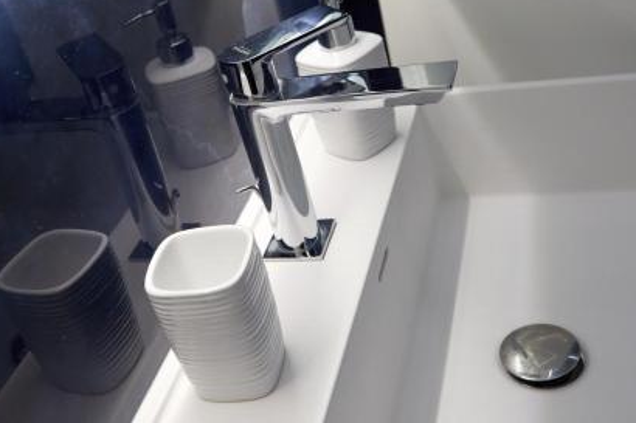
The physical width of the metal drain stopper comes out to 6 centimetres.
From the chrome faucet at (306, 95) to the metal drain stopper at (542, 355) it is 27 centimetres.
